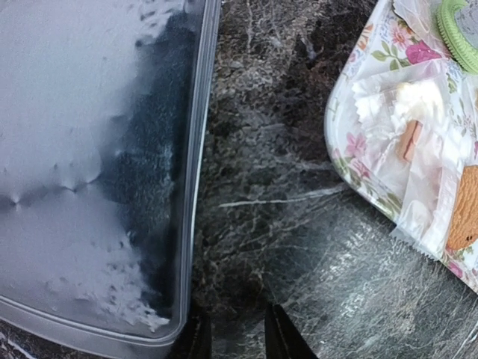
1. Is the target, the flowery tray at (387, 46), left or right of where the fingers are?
Right.
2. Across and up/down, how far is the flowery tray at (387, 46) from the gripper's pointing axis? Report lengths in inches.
Right 2.4 in; up 4.1 in.
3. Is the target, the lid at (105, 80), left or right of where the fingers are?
Left.
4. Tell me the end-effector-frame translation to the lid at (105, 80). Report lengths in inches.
Left 2.0 in; up 3.4 in; forward 1.2 in.
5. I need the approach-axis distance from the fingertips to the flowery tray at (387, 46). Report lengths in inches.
1.4 in.
